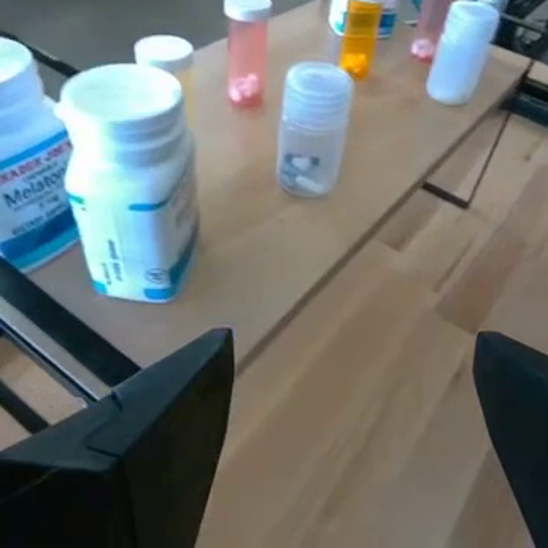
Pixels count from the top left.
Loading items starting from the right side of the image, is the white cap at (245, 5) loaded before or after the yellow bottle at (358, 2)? after
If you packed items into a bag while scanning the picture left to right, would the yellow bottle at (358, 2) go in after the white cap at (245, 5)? yes
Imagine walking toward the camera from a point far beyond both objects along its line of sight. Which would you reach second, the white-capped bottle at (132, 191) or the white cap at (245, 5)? the white-capped bottle
